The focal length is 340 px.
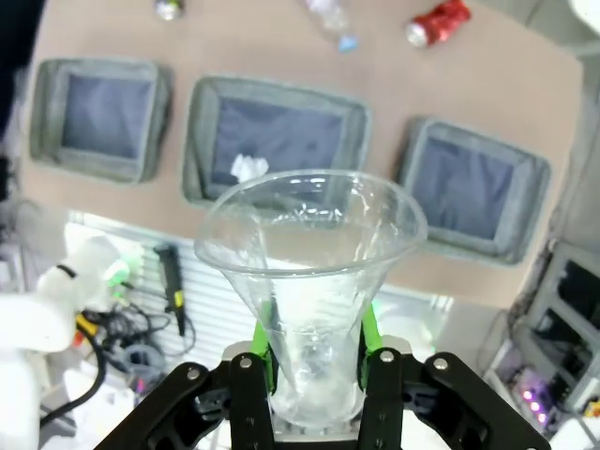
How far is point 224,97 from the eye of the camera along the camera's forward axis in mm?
560

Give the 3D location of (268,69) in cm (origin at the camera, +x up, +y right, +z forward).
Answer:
(28.9, -5.0, 55.1)

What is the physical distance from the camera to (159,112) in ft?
1.750

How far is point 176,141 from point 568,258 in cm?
187.7

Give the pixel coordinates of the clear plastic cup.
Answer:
(309,244)

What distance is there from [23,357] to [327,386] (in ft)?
2.128

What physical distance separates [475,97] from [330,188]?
567 millimetres

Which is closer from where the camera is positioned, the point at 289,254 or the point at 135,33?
the point at 289,254

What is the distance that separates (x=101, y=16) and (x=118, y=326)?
2.694 ft

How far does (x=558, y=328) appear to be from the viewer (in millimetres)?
1453

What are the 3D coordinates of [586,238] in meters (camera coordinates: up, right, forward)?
(-0.018, 1.714, 1.512)

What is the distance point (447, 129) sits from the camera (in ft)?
1.800

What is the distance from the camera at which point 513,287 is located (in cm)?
67.2

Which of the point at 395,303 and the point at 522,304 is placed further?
the point at 522,304

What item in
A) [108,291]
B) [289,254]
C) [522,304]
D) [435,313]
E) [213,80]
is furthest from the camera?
[522,304]

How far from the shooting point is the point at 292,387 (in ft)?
0.409

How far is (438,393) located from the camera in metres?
0.093

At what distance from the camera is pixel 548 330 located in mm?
1487
